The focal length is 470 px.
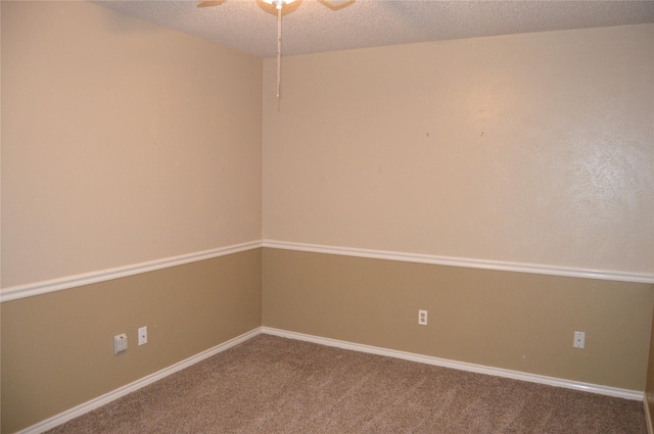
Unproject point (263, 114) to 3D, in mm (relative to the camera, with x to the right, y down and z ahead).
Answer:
(-543, -869, 4004)

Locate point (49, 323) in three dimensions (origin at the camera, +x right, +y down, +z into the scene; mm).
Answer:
(-1468, 562, 2490)

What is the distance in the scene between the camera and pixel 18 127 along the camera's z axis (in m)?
2.29

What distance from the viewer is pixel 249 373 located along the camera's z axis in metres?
3.28

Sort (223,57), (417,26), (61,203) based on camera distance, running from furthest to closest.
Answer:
(223,57) > (417,26) > (61,203)

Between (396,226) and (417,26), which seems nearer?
(417,26)

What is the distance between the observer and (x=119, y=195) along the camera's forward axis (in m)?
2.82

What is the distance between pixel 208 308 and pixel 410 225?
1.64 m

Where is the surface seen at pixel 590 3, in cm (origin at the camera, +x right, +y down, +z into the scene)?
(139, -113, 248)

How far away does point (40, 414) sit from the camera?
246cm

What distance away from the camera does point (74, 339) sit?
8.57 ft

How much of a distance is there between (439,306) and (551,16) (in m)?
2.02

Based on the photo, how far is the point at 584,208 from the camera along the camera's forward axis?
9.88 feet

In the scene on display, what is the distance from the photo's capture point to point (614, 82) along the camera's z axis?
2879 millimetres

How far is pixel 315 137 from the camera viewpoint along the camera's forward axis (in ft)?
12.5

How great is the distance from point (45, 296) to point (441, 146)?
103 inches

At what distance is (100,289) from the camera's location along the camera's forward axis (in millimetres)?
2742

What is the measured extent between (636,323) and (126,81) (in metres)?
3.46

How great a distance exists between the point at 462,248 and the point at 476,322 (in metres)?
0.53

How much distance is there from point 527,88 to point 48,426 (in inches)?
137

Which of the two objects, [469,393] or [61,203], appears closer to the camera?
[61,203]

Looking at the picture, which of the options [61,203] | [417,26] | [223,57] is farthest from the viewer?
[223,57]

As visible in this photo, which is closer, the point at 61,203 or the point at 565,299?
the point at 61,203
